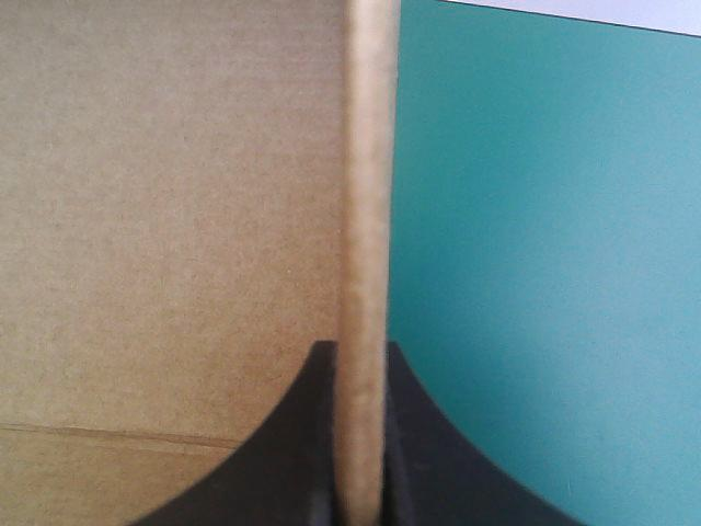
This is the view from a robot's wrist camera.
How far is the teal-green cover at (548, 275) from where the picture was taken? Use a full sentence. Along the camera's viewing axis, the teal-green cover at (548, 275) is 40.4 cm out.
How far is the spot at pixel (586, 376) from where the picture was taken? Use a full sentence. Along the camera's viewing axis, the spot at pixel (586, 376) is 37.0 cm out.
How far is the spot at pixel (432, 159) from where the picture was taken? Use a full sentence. Along the camera's viewing axis, the spot at pixel (432, 159) is 47.7 cm out.
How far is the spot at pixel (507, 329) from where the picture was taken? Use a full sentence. Along the camera's viewing axis, the spot at pixel (507, 329) is 40.0 cm out.
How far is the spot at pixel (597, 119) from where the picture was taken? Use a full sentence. Along the camera's viewing axis, the spot at pixel (597, 119) is 43.5 cm out.
